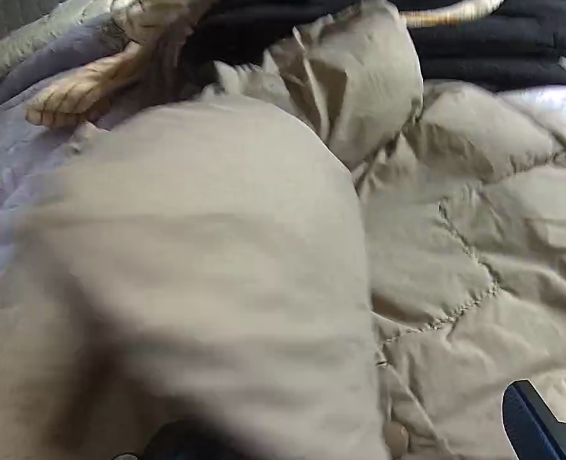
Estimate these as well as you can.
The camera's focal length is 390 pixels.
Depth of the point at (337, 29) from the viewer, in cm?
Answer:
Around 22.4 centimeters
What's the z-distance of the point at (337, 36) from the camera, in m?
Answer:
Around 0.218 meters
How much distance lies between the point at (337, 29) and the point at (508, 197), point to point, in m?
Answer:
Around 0.148 meters
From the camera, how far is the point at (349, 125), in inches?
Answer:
Around 8.2 inches
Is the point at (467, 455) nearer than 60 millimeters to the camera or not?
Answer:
No
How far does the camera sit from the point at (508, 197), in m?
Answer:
Around 0.182 meters
